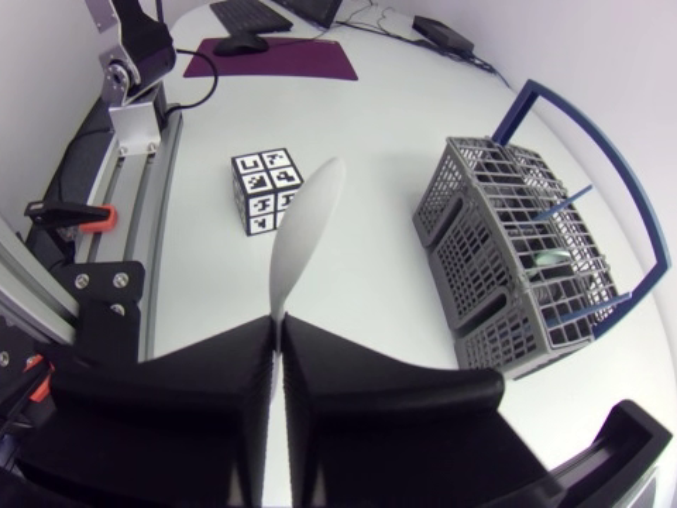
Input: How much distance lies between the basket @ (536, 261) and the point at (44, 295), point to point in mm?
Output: ~333 mm
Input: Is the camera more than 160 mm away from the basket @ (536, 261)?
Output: yes
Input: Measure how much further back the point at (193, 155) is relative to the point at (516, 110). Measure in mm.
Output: Around 116 mm, I think.
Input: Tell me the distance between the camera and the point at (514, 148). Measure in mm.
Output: Maybe 310 mm.
